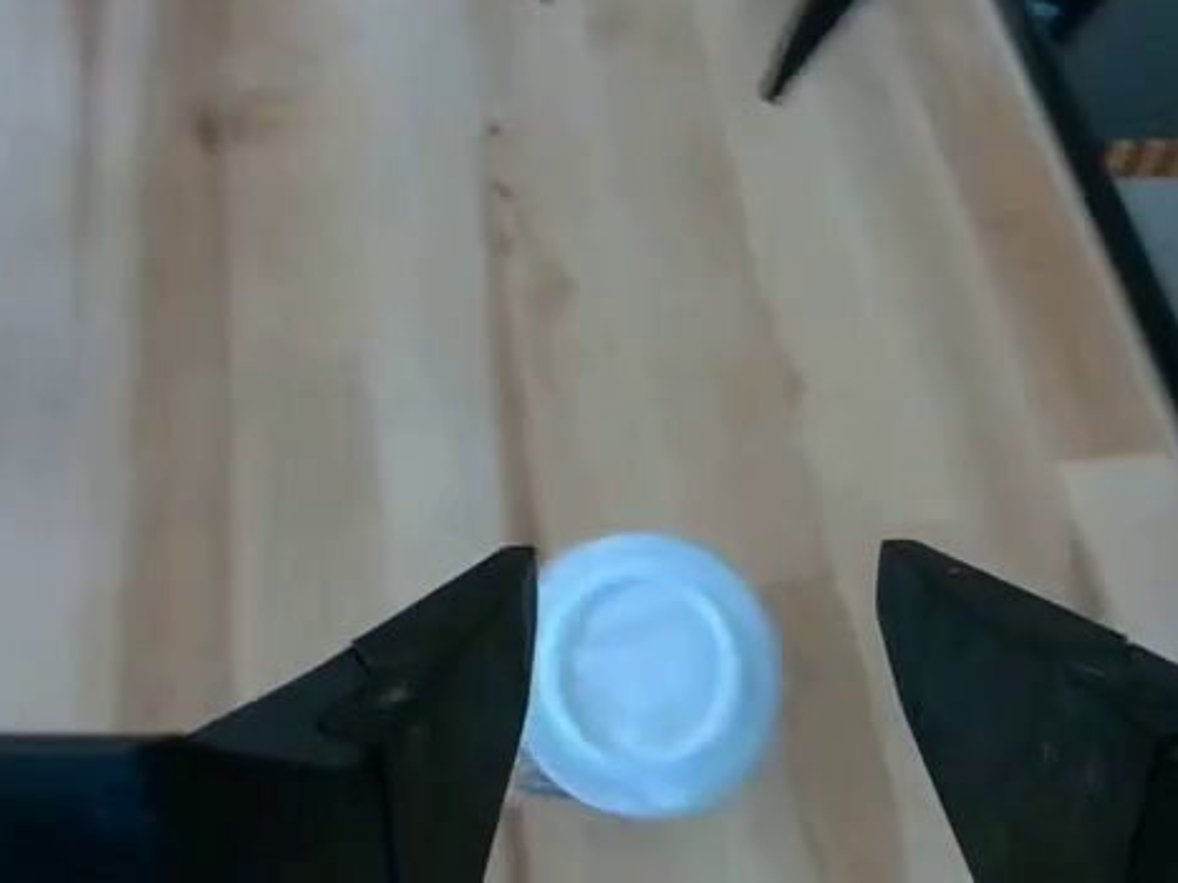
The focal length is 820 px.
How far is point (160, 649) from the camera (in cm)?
22.0
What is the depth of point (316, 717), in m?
0.06
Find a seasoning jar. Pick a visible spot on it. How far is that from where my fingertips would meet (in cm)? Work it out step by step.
Where the fingertips would meet: at (702, 578), depth: about 11.0 cm
Seasoning jar: at (634, 669), depth: about 13.0 cm
Ahead = object depth - fingertip depth = 13.0 - 11.0 = 2.0 cm
Right of the fingertips: about -0.9 cm
Down from the fingertips: about 1.8 cm
Straight-line distance = sqrt(ahead^2 + right^2 + down^2) = sqrt(2.0^2 + (-0.9)^2 + 1.8^2) = 2.8 cm
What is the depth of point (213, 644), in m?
0.22
